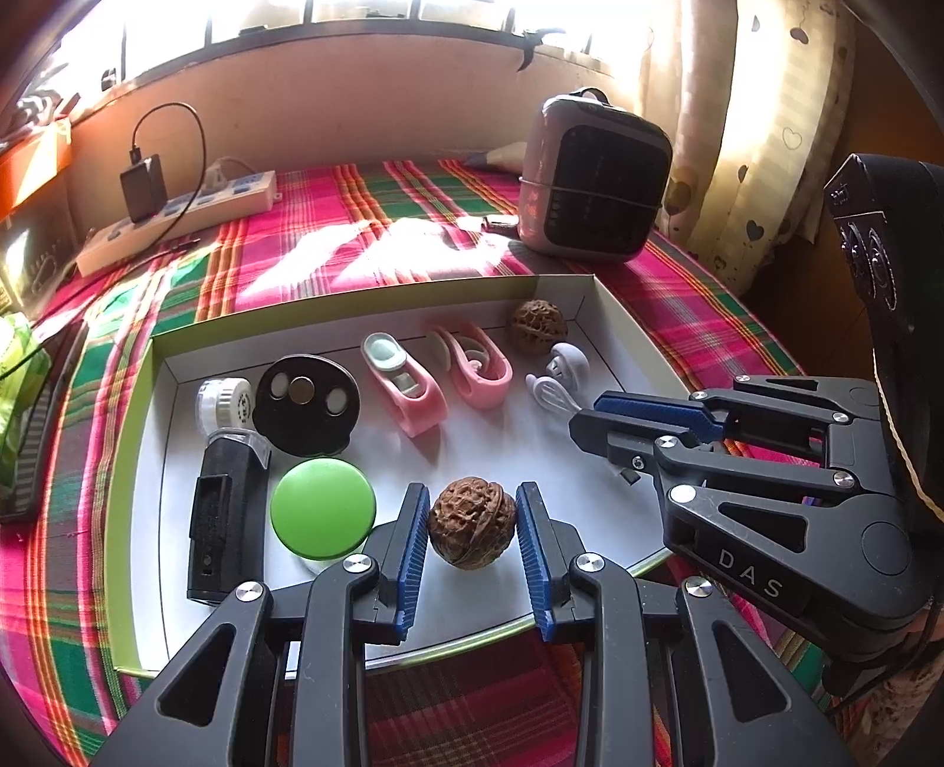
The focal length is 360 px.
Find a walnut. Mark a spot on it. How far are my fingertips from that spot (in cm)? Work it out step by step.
Where the fingertips would meet: at (471, 495), depth ≈ 13.1 cm
Walnut: at (472, 523), depth ≈ 10.6 cm
Forward = object depth - fingertip depth = 10.6 - 13.1 = -2.5 cm
Right of the fingertips ≈ 0.0 cm
Down from the fingertips ≈ 0.2 cm
Distance = √(forward² + right² + down²) = √((-2.5)² + 0.0² + 0.2²) = 2.5 cm
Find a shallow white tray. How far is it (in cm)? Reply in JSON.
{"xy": [177, 377], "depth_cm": 14.4}
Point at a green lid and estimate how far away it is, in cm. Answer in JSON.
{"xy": [324, 507], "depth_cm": 9.8}
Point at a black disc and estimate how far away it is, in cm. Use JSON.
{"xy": [306, 404], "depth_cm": 13.3}
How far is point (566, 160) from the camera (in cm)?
20.4
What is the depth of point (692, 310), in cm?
27.3
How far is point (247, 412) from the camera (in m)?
0.134
